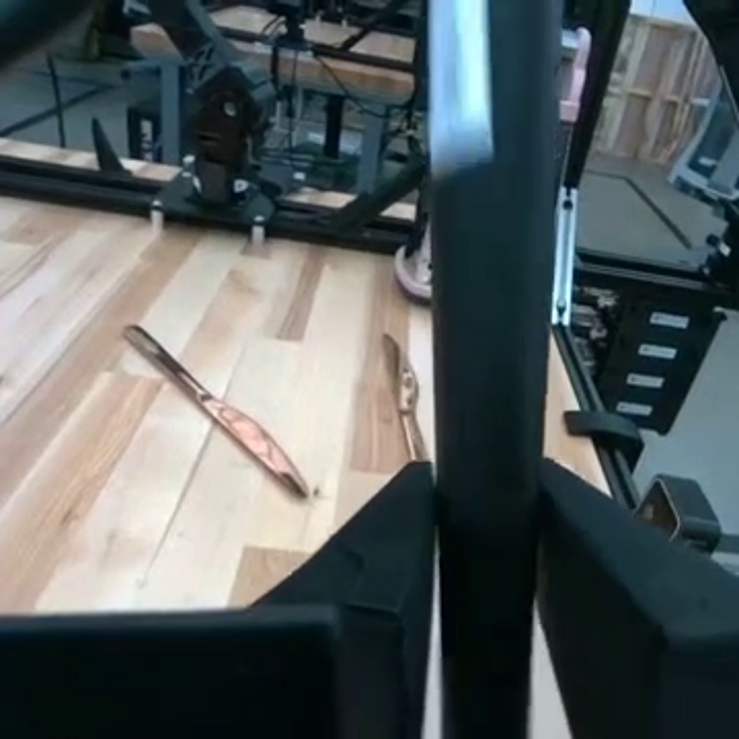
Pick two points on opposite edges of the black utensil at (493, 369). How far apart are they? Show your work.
True size ≈ 1.4 cm
Edges: (434, 369), (547, 369)
Size in pixels = 547 - 434 = 113 px
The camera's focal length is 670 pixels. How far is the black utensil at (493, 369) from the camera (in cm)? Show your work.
Depth = focal length · true size / size in pixels = 670 · 1.4 / 113 = 8.3 cm
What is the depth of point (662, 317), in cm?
78.8
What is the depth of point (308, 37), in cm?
202.2
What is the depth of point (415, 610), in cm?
6.1
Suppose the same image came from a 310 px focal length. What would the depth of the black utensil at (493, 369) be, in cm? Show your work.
Depth = focal length · true size / size in pixels = 310 · 1.4 / 113 = 3.8 cm
